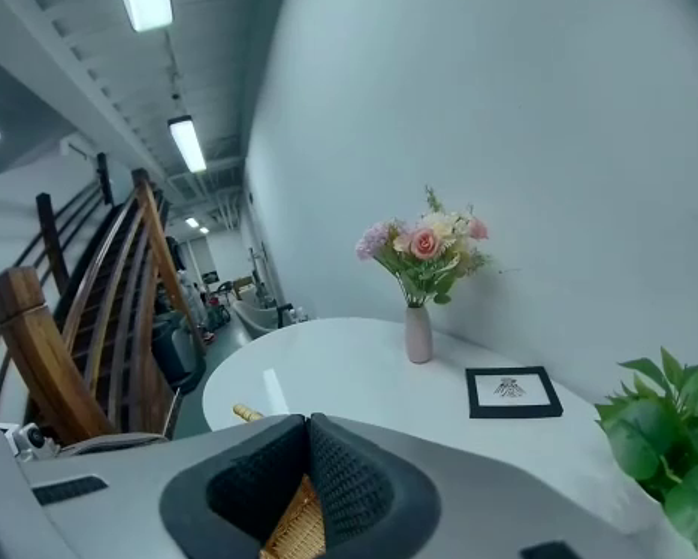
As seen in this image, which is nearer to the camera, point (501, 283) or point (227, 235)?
point (501, 283)

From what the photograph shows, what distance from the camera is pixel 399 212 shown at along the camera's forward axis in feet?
2.045

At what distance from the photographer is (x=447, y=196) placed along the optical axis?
477 mm

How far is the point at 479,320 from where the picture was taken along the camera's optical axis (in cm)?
48.5

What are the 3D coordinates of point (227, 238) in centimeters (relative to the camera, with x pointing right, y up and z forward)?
(-223.8, 81.9, 385.5)

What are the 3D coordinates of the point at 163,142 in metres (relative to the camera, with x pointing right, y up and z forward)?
(-2.160, 1.770, 2.018)

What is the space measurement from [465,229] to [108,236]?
199.7cm

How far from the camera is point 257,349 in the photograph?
2.285 ft

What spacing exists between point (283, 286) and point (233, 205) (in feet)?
7.580

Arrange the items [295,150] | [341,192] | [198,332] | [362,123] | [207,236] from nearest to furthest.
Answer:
[362,123]
[341,192]
[295,150]
[198,332]
[207,236]

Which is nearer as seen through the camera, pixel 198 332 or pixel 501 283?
pixel 501 283

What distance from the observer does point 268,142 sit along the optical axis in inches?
60.84

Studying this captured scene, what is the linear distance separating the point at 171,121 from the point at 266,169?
3.239ft

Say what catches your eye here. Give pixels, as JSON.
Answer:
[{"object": "wicker", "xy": [293, 544]}]

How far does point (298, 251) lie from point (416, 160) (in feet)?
4.068

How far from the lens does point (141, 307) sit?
1456 millimetres

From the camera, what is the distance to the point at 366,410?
379mm

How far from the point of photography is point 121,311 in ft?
3.506
